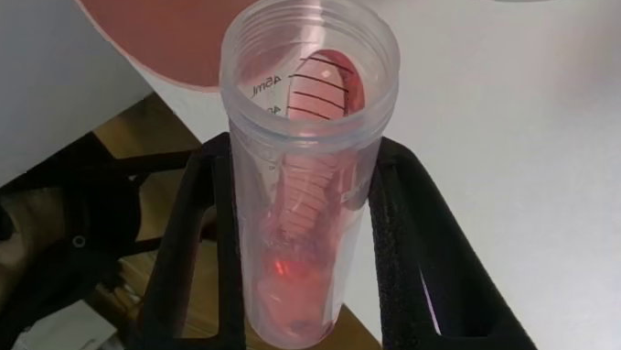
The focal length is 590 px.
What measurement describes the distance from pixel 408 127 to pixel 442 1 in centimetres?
6.5

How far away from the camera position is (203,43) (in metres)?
0.26

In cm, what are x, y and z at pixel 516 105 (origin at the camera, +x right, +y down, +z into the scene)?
(8.7, -2.9, 26.1)

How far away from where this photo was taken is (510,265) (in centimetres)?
30.6

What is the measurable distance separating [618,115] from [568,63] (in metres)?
0.03

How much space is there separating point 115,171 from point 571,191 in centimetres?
93.4

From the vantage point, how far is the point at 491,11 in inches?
9.72

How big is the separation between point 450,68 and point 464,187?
2.45 inches

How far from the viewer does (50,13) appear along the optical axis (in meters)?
0.49

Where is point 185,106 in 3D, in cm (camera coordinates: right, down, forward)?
(-8.2, -4.4, 37.9)

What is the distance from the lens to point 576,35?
234mm

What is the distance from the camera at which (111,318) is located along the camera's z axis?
255.1 cm

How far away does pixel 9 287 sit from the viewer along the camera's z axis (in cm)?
93.6

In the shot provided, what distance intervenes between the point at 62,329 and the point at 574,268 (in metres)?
2.53

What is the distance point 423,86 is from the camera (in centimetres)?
28.1

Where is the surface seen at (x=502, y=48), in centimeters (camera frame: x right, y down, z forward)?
(7.9, -5.2, 25.2)

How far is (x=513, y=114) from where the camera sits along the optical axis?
0.26 meters
